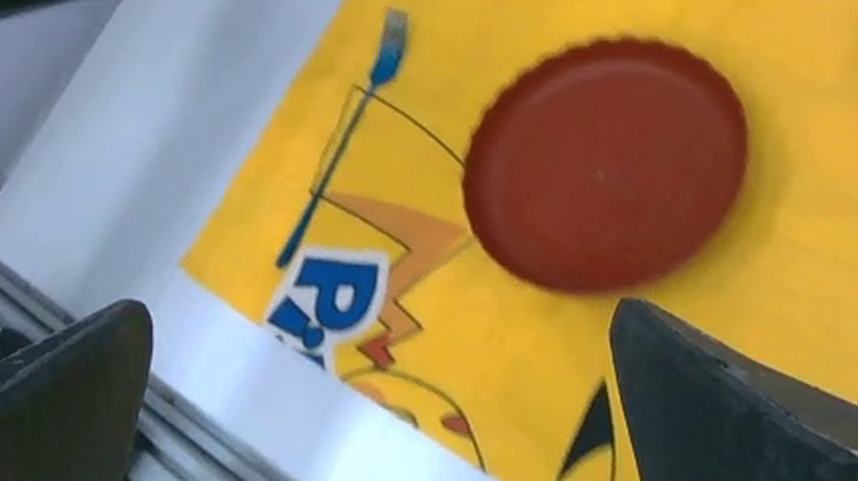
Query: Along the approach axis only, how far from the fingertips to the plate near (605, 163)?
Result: Approximately 25.2cm.
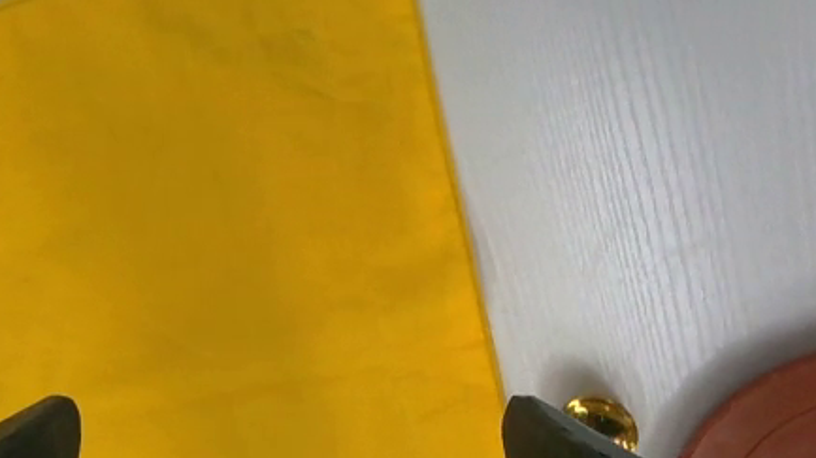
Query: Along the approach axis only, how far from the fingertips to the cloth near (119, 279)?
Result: Approximately 14.7cm.
